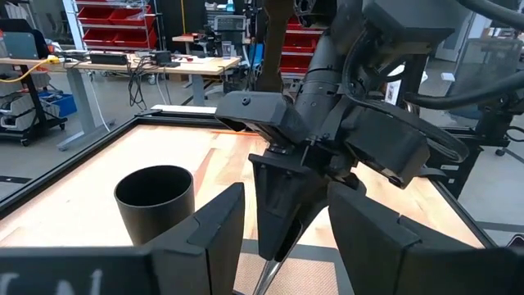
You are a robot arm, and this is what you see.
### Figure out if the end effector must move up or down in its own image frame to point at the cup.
down

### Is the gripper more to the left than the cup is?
no

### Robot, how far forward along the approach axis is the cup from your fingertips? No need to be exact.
18 centimeters

